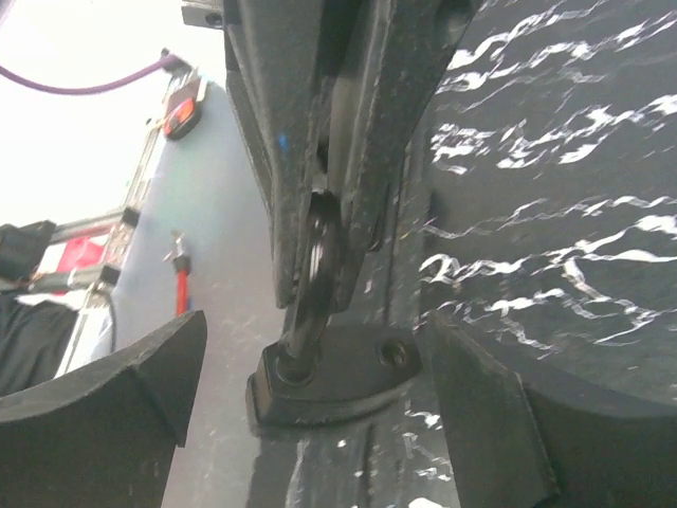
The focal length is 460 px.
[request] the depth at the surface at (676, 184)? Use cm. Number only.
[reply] 34.6
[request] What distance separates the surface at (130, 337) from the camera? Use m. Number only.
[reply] 0.654
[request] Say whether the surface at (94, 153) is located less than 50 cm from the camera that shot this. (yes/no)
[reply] no
